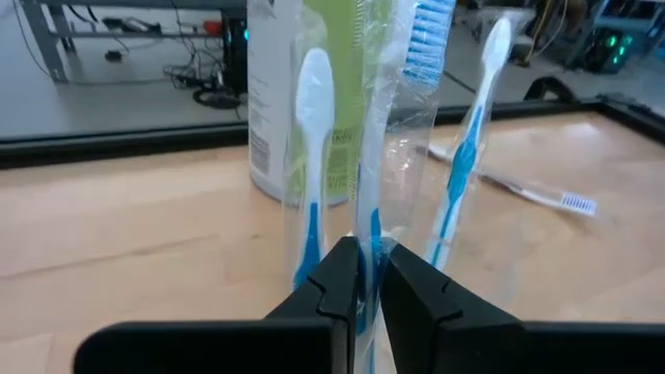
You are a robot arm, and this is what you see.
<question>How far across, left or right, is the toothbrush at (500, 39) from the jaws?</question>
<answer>Right: 8.4 cm</answer>
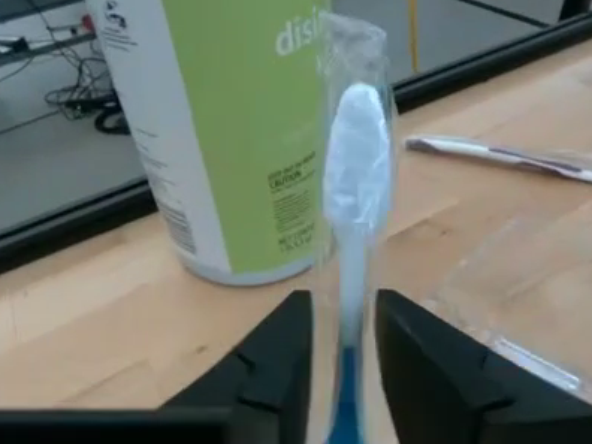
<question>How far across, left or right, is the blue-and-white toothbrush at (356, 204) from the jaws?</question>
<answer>Right: 0.3 cm</answer>
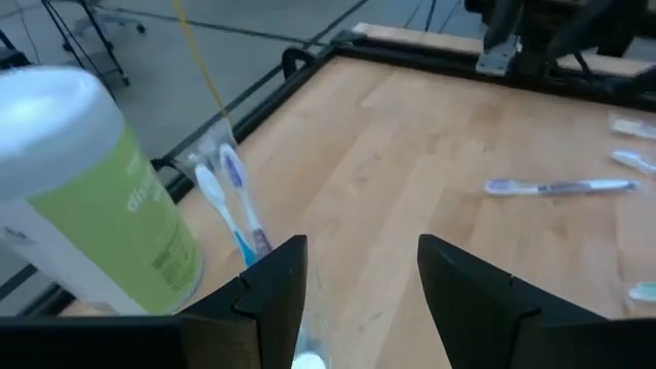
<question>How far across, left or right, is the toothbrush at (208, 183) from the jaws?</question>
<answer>Left: 9.5 cm</answer>
